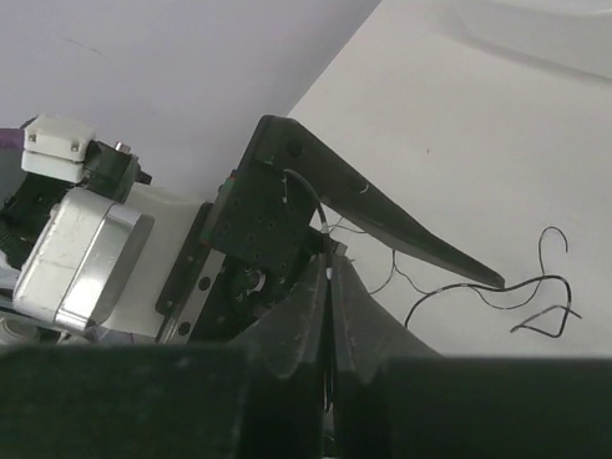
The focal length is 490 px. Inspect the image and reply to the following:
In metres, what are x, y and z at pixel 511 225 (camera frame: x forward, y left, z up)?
(0.519, -0.225, 0.005)

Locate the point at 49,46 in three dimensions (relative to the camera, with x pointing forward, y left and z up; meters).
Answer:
(0.669, 0.350, 0.250)

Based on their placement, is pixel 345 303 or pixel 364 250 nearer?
pixel 345 303

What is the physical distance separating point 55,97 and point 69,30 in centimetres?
9.8

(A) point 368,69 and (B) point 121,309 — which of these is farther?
(A) point 368,69

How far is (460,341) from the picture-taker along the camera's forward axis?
0.504 metres

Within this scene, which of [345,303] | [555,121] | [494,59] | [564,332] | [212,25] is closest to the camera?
[345,303]

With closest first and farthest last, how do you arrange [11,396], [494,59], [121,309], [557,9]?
[11,396]
[121,309]
[557,9]
[494,59]

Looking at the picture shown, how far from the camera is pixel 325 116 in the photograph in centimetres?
77.9

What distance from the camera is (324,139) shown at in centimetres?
75.7

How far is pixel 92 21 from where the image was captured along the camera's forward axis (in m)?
0.677

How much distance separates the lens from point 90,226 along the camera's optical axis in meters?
0.162

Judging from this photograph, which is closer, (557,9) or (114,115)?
(557,9)

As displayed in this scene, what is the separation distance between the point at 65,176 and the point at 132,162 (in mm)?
22

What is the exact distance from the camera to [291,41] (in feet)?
2.750

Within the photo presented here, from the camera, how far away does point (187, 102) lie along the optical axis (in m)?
0.806

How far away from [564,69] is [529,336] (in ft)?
1.049

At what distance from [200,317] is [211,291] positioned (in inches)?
0.47

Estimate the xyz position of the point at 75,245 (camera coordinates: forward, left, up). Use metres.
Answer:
(0.162, 0.075, -0.005)

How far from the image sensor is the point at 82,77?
2.331 ft

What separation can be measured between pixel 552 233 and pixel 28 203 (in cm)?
46.6

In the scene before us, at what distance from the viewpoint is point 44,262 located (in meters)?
0.161

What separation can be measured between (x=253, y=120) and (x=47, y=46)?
0.339 metres
